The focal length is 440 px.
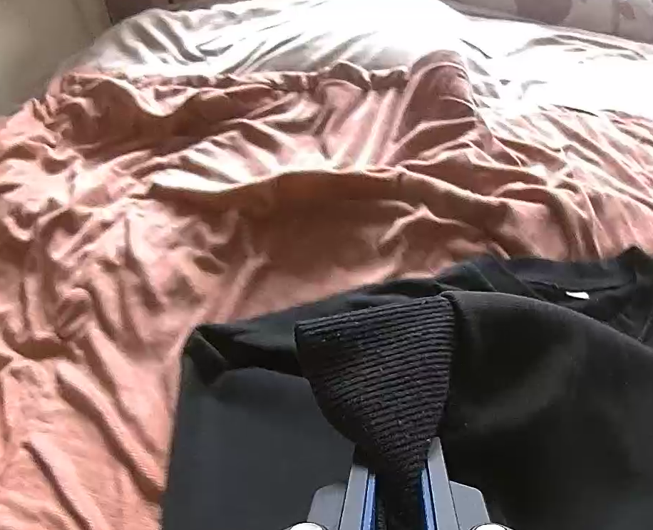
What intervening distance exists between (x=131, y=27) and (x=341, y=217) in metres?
0.75

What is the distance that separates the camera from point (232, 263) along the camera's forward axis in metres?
0.38

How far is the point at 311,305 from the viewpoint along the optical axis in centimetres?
34.2

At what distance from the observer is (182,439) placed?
0.900ft

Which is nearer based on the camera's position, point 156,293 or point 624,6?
point 156,293

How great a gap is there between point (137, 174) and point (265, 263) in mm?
272

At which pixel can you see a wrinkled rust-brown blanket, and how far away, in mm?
(176, 211), 441 mm

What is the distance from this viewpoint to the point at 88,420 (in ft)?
0.99

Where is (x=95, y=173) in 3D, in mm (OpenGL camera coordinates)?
(-299, 127, -504)

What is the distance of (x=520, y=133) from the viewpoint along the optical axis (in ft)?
1.64

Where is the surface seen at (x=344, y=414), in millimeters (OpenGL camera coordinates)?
(4, -37, -105)

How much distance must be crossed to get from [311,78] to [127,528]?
58.0 centimetres

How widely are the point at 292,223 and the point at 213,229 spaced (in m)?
0.08

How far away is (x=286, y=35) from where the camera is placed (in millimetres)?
681

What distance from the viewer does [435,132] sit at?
1.530ft

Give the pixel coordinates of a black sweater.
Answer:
[639,410]

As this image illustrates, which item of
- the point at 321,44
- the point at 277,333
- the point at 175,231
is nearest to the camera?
the point at 277,333

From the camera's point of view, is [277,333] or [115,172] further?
[115,172]

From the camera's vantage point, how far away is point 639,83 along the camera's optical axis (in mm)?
672
